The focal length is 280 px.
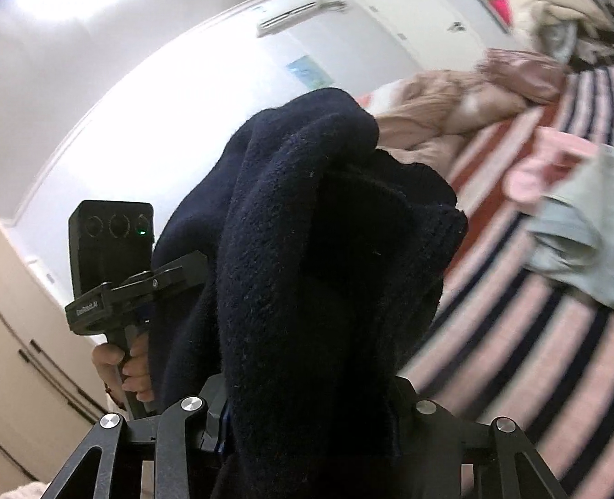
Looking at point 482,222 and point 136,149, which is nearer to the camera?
point 482,222

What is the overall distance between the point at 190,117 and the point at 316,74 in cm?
124.4

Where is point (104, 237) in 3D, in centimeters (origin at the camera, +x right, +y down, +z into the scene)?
(-16.6, -1.4, 18.9)

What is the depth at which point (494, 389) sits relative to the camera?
224 millimetres

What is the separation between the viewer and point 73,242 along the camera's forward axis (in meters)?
0.173

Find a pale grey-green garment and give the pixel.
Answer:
(610, 243)

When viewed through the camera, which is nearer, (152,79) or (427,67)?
(152,79)

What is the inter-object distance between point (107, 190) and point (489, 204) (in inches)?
101.11

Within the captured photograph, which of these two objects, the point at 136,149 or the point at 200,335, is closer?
the point at 200,335

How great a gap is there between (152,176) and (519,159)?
7.861ft

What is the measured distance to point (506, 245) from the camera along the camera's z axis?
36.9 centimetres

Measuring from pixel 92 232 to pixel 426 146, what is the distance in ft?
2.567

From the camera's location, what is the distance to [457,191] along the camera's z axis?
1.984ft

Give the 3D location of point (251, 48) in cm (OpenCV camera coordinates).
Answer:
(-52.1, -196.8, 220.3)

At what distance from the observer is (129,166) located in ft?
6.535

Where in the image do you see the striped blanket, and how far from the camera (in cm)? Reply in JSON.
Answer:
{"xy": [541, 357], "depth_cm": 20.5}

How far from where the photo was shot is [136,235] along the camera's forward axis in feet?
0.710

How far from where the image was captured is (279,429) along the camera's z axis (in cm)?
6.9

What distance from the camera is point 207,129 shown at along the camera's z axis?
2162 millimetres
